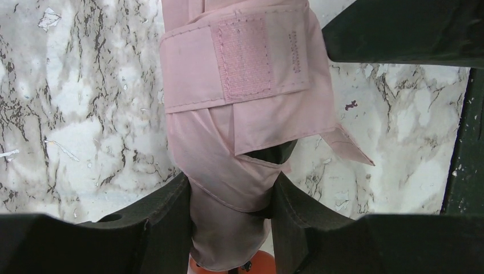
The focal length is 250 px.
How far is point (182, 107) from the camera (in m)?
0.093
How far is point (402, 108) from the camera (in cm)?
17.5
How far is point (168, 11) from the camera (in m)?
0.094
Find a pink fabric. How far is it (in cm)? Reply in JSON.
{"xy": [249, 99], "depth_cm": 8.8}
